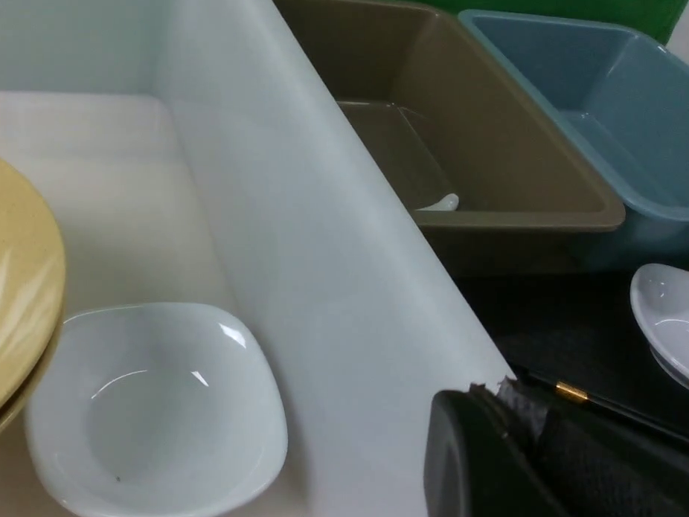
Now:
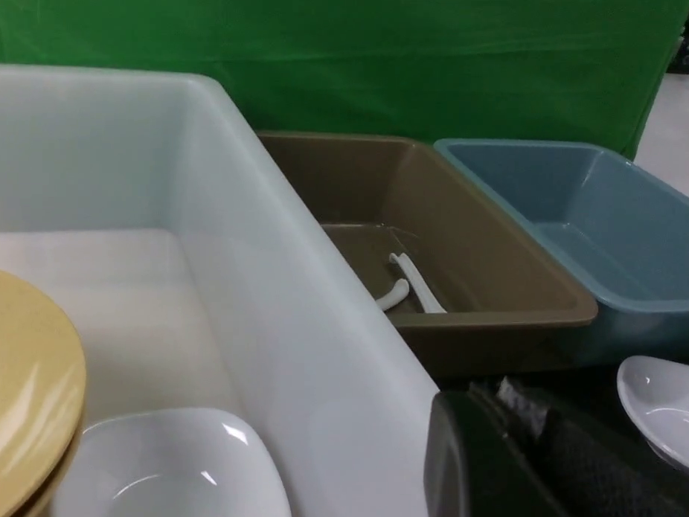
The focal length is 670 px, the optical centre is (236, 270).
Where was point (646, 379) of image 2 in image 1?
[661, 291]
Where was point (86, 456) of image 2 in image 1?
[65, 352]
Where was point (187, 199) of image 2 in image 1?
[179, 64]
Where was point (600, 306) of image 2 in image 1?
[628, 211]
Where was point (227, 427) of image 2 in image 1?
[220, 325]
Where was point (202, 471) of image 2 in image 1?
[192, 371]
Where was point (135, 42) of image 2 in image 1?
out of view
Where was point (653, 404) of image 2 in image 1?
[664, 314]
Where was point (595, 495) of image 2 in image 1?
on the gripper
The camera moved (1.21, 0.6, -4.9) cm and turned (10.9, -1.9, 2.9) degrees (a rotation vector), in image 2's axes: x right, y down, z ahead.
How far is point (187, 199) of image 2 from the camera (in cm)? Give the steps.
Match in image 1: (179, 64)
Lens distortion: small
With the camera's turn undone = (179, 64) rotated by (-10.9, 1.9, -2.9) degrees = (196, 200)
Shift in x = 196 - 187 = 9 px, too small to triangulate
Depth by eye: about 62.7 cm
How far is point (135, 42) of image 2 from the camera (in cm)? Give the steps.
Match in image 1: out of view, so can't triangulate
Depth by eye: about 61.8 cm
